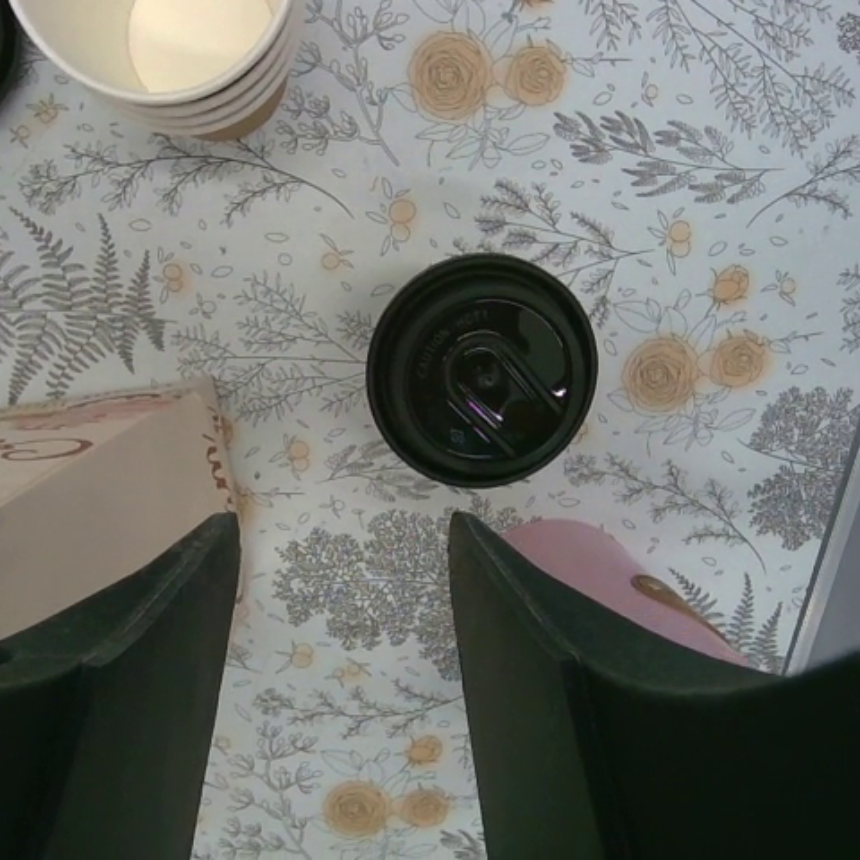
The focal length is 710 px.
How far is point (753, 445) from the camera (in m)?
0.372
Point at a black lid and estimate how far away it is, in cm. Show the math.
Position in the image: (484, 357)
Opposite edges: (482, 255), (482, 486)
Span in pixels = 486 - 255 = 231 px
Actual span ≈ 8.7 cm
Depth = focal length * actual span / span in pixels = 710 * 8.7 / 231 = 26.7 cm
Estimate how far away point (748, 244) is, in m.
0.349
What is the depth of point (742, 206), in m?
0.346
